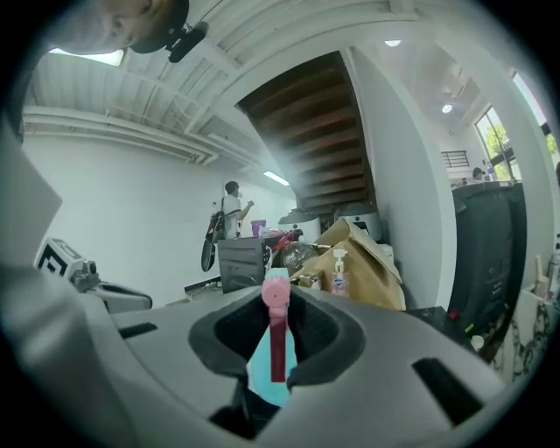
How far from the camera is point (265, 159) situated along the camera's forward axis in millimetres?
2486

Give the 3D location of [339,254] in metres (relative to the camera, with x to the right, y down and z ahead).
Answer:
(0.191, 0.103, 0.397)

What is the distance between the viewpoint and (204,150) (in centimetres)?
174.2

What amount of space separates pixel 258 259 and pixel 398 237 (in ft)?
4.292

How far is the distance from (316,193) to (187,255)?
7.944 ft

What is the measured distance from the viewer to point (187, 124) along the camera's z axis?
1440 mm

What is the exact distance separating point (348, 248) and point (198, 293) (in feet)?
7.239

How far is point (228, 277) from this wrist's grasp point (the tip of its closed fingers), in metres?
1.035

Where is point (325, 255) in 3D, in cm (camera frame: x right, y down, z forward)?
(16.7, 11.9, 45.5)

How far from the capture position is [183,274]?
1.750 meters

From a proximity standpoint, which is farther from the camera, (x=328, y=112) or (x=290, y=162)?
(x=290, y=162)

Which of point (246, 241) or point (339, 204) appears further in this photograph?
point (339, 204)

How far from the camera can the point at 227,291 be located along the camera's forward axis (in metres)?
0.993

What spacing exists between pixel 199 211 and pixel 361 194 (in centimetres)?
282.1

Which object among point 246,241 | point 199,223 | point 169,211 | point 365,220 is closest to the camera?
point 246,241

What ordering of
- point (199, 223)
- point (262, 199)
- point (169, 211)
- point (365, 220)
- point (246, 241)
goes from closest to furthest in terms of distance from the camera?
point (246, 241) < point (365, 220) < point (169, 211) < point (199, 223) < point (262, 199)

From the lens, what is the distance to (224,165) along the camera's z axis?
2.534 m

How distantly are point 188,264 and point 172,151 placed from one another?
186.8 cm

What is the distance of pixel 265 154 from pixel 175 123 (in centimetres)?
161.2

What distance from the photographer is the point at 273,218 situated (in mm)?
3656

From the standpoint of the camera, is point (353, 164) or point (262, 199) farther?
point (262, 199)

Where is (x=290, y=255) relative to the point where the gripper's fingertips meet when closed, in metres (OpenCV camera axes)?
(0.076, 0.155, 0.685)

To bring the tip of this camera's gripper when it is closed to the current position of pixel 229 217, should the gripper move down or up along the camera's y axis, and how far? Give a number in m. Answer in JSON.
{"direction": "up", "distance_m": 0.116}

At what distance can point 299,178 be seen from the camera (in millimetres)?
2173

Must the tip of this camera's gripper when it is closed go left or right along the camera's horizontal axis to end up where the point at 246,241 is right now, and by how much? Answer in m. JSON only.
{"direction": "left", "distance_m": 0.218}

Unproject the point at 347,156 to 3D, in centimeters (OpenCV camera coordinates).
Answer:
(92.9, -90.0, 157.3)

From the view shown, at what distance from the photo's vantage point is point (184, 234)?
185.2cm
